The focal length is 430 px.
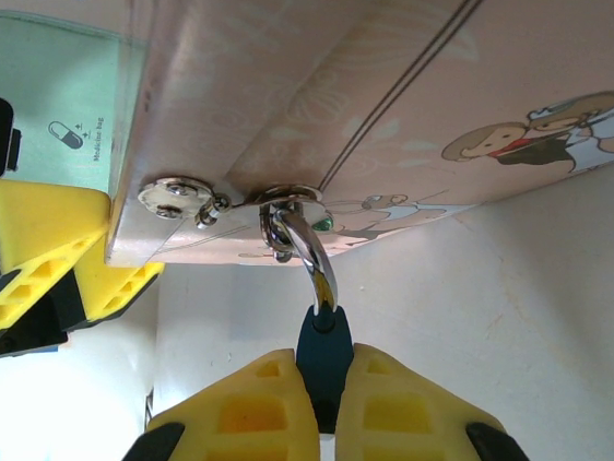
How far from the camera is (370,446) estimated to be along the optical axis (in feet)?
0.203

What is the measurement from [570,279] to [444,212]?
0.118 ft

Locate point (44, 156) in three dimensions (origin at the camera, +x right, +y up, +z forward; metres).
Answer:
(-0.308, 0.087, 0.507)

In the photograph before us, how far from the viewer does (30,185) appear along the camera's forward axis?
15.3 cm

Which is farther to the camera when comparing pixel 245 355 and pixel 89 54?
pixel 89 54

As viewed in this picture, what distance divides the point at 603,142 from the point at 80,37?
586 millimetres

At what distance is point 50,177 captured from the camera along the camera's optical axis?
1.678 feet

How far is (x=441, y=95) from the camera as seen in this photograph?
0.171 feet

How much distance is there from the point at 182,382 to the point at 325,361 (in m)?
0.415

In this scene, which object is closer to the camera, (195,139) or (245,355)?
(195,139)

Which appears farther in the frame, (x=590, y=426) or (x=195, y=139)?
(x=590, y=426)

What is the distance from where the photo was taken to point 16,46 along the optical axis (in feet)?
1.599

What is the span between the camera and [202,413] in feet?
0.226

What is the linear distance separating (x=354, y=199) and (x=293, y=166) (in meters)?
0.026

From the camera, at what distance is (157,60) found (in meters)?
0.042

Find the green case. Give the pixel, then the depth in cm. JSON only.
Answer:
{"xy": [52, 91], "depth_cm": 50.5}

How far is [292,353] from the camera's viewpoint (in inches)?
3.66

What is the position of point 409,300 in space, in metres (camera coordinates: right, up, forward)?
(0.032, -0.022, 0.135)
